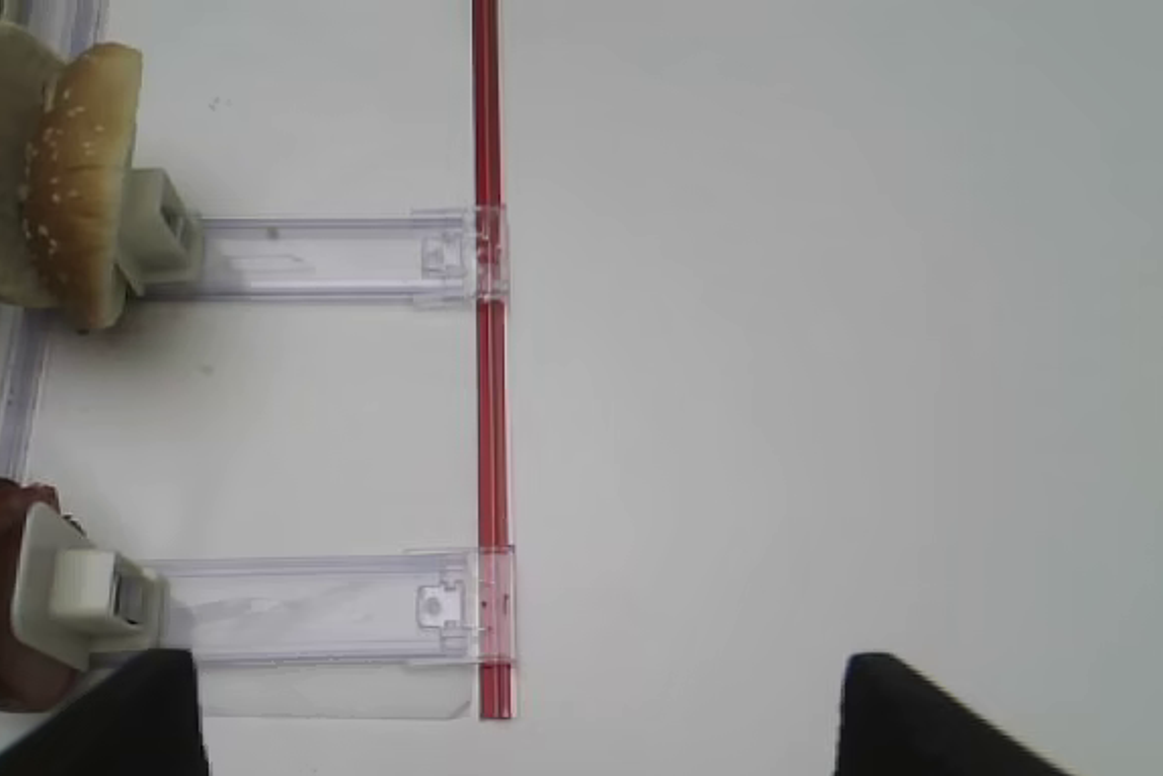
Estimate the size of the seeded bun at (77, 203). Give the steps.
Actual span ≈ 8.0 cm
Edges: (69, 313), (89, 49)
Apparent span = √((89 - 69)² + (313 - 49)²) = 265 px
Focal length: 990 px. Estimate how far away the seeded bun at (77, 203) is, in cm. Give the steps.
Depth = focal length · actual span / apparent span = 990 · 8.0 / 265 = 29.9 cm
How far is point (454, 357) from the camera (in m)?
0.36
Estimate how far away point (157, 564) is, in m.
0.33
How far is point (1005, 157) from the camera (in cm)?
39.7
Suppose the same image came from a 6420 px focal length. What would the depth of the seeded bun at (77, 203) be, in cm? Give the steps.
Depth = focal length · actual span / apparent span = 6420 · 8.0 / 265 = 193.8 cm
